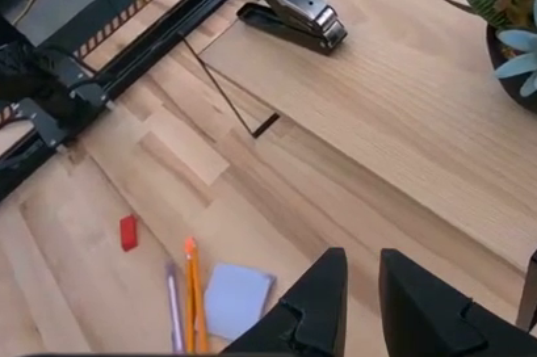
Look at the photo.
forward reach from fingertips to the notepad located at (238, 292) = 30.3 cm.
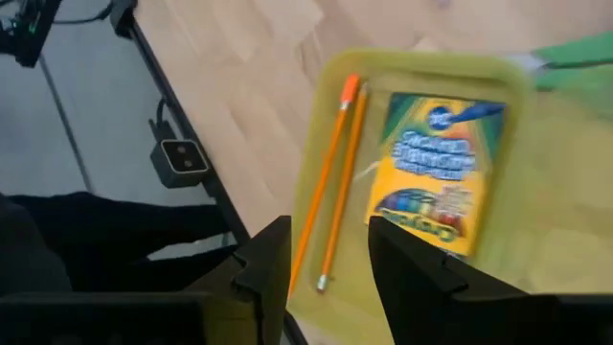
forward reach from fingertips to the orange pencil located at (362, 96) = 16.2 cm.
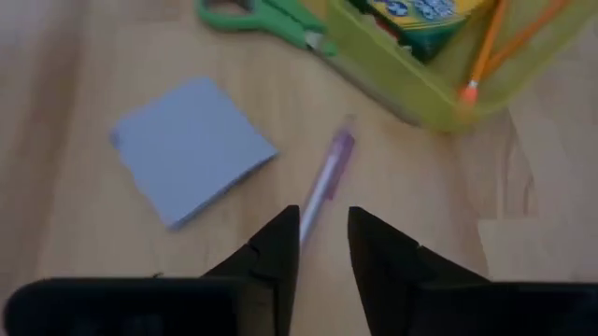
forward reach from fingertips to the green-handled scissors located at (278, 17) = 14.9 cm.
